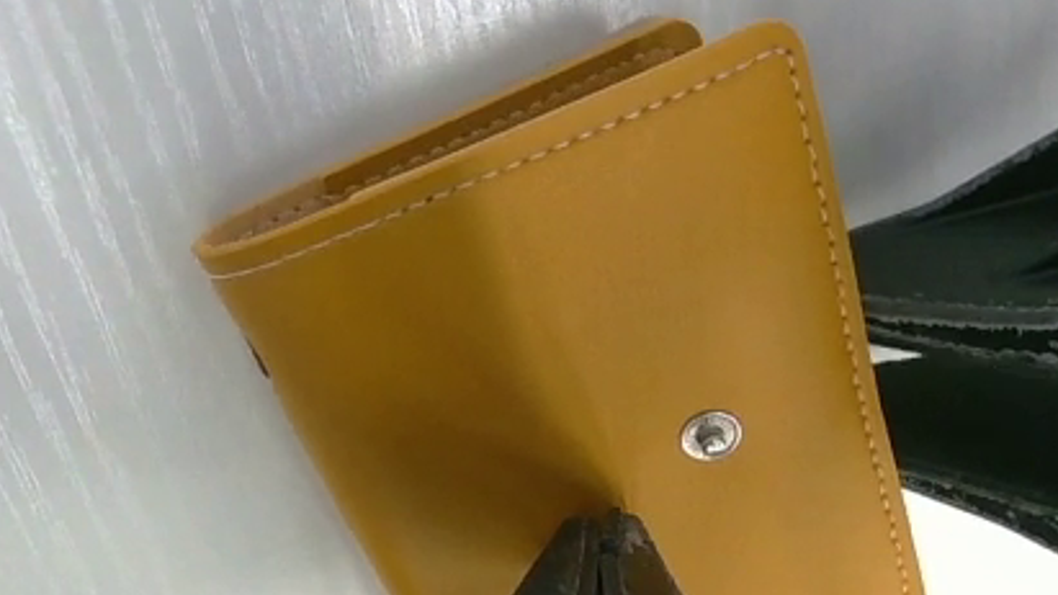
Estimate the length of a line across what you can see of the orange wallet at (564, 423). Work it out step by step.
Physical size ~ 7.5 cm
Opposite edges: (352, 522), (857, 289)
Apparent size = sqrt((857 - 352)**2 + (522 - 289)**2) = 556 px
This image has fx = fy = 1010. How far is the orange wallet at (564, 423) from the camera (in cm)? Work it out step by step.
Distance from the camera = focal length * physical size / apparent size = 1010 * 7.5 / 556 = 13.6 cm
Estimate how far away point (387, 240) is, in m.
0.118
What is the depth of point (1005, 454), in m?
0.153
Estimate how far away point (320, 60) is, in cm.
12.3
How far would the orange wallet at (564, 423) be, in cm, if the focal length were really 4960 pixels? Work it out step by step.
Distance from the camera = focal length * physical size / apparent size = 4960 * 7.5 / 556 = 66.9 cm
